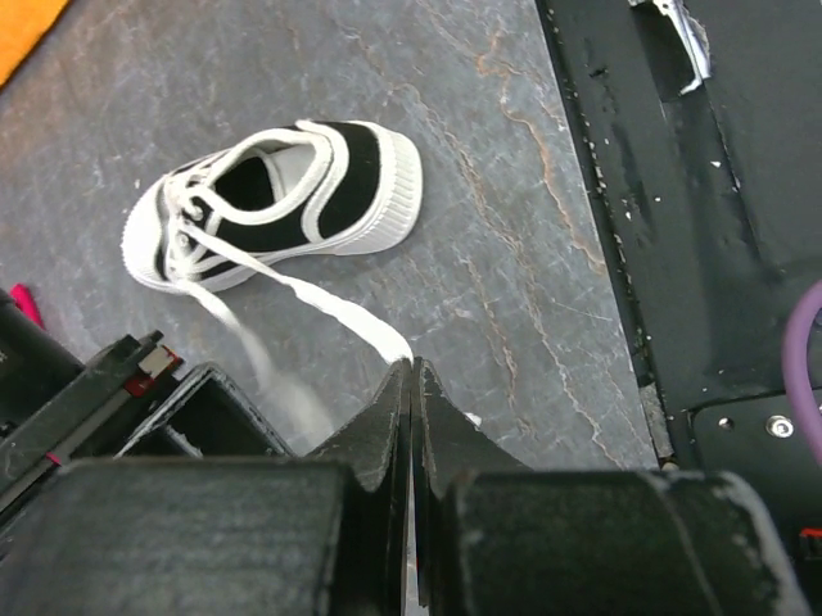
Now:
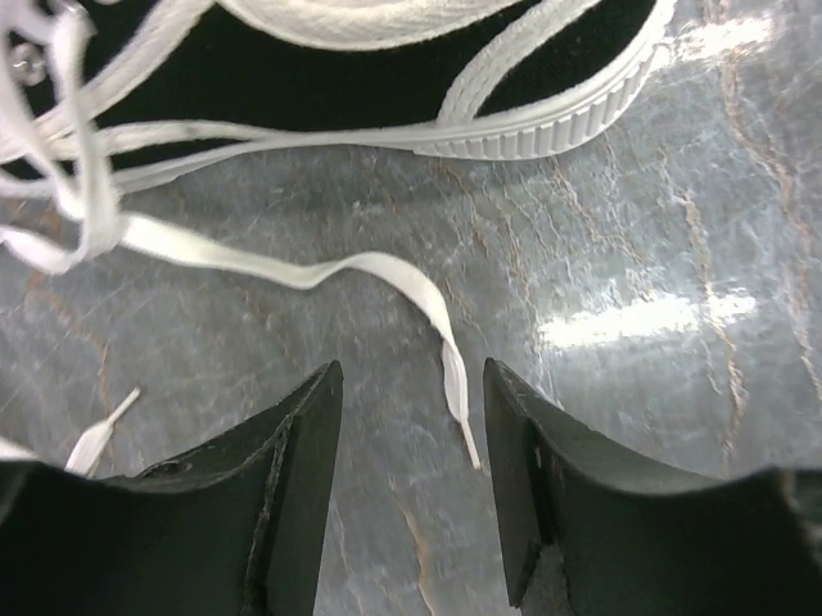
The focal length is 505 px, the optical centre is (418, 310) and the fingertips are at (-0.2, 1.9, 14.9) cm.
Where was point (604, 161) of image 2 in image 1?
[426, 246]
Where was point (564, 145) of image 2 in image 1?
[390, 242]
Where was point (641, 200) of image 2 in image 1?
[446, 263]
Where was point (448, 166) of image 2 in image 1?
[357, 258]
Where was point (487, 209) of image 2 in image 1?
[376, 278]
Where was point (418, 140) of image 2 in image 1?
[317, 249]
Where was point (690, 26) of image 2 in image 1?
[457, 177]
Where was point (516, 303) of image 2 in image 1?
[393, 323]
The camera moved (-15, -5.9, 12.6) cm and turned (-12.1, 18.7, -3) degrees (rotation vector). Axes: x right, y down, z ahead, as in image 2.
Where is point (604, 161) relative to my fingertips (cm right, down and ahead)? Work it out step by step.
Match in image 1: (426, 246)
Lens distortion: small
With the camera's turn undone = (426, 246) rotated by (12.1, -18.7, 3) degrees = (258, 122)
Parallax in x = 258 - 604 = -346 px
Pixels from centre = 258 - 418 = -160 px
Depth = (focal length * move right - pixels from centre * move ahead) / parallax = (505 * (-15) - (-160) * 12.6) / (-346) = (-7575 - (-2016)) / (-346) = -5559 / (-346) = 16.1 cm
Right of the camera = (x - centre x) * depth / focal length = (604 - 418) * 16.1 / 505 = 5.9 cm
Down from the camera = (y - centre y) * depth / focal length = (161 - 310) * 16.1 / 505 = -4.8 cm
From the fingertips = (right, down, depth) - fingertips = (5.9, -4.8, 16.1) - (-0.2, 1.9, 14.9) = (6.1, -6.7, 1.2) cm
Between the fingers? no
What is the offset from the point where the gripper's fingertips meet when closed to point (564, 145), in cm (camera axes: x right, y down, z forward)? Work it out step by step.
Match in image 1: (390, 242)
Lens distortion: small
With the camera's turn undone = (390, 242) rotated by (12.1, -18.7, 3) degrees = (215, 111)
Parallax in x = 215 - 564 = -349 px
Pixels from centre = 215 - 418 = -203 px
Depth = (focal length * move right - pixels from centre * move ahead) / parallax = (505 * (-15) - (-203) * 12.6) / (-349) = (-7575 - (-2557.8)) / (-349) = -5017.2 / (-349) = 14.4 cm
Right of the camera = (x - centre x) * depth / focal length = (564 - 418) * 14.4 / 505 = 4.2 cm
Down from the camera = (y - centre y) * depth / focal length = (145 - 310) * 14.4 / 505 = -4.7 cm
From the fingertips = (right, down, depth) - fingertips = (4.2, -4.7, 14.4) - (-0.2, 1.9, 14.9) = (4.4, -6.6, -0.5) cm
Between the fingers? no
